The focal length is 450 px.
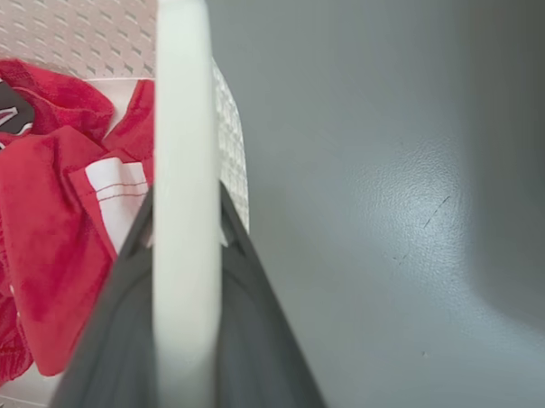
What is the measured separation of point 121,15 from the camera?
0.16m

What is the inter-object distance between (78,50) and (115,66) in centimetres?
2.0

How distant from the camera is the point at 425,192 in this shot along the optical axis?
246mm

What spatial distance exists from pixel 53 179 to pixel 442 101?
0.20 m

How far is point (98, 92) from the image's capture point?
20.6 centimetres

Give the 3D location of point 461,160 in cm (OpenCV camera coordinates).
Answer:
(9.3, -2.3, 24.7)

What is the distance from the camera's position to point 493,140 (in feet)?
0.82

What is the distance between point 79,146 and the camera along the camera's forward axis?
19.0cm

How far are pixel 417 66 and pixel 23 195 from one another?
0.20 m

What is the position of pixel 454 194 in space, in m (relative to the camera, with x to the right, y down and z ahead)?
(0.090, -0.006, 0.248)

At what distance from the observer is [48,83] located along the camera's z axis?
0.641 ft

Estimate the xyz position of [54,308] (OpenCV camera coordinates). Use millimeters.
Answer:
(-97, 48, 189)

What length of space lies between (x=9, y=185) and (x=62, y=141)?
0.03m

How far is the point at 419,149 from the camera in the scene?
0.24 meters

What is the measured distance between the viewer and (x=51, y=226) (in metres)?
0.19

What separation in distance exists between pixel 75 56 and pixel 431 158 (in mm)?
185

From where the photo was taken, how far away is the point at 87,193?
0.18 m

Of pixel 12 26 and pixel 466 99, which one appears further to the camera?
pixel 466 99

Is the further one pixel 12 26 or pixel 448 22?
pixel 448 22
